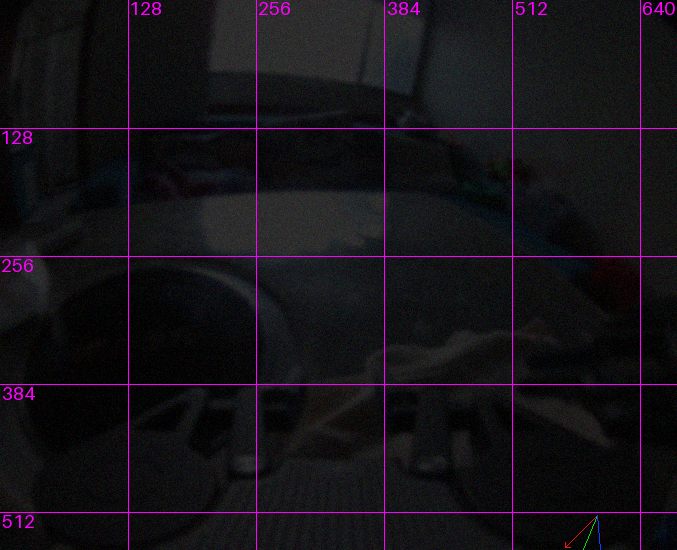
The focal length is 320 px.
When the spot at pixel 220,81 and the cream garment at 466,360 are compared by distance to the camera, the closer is the cream garment at 466,360.
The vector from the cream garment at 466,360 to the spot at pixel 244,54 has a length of 2.8 m.
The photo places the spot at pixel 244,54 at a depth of 1.9 m.
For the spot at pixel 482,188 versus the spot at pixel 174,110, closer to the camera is the spot at pixel 174,110.
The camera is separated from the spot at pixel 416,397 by 0.1 m.
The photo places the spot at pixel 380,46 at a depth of 2.3 m.
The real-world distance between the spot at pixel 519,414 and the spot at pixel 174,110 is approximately 2.0 m.
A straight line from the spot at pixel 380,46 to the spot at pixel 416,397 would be 3.3 m long.
